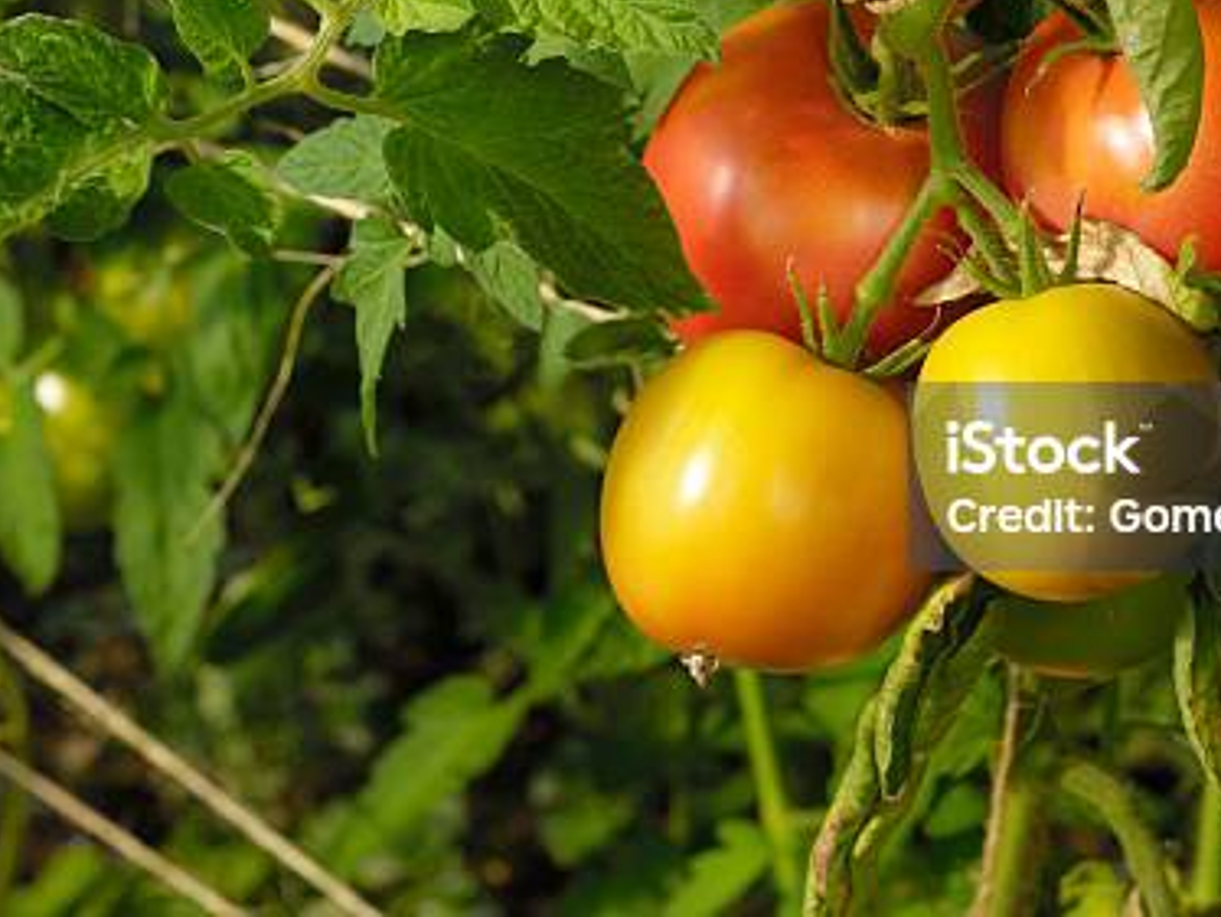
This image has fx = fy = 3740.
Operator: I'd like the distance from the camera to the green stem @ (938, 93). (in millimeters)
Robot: 631 mm
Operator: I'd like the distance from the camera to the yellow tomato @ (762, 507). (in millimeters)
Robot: 620 mm
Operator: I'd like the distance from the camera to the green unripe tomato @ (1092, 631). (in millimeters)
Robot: 661 mm
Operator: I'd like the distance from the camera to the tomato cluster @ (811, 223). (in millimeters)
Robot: 642 mm
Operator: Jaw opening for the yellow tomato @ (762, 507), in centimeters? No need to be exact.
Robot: 6 cm
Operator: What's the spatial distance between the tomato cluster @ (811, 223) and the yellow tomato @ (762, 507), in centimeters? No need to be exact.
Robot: 5 cm
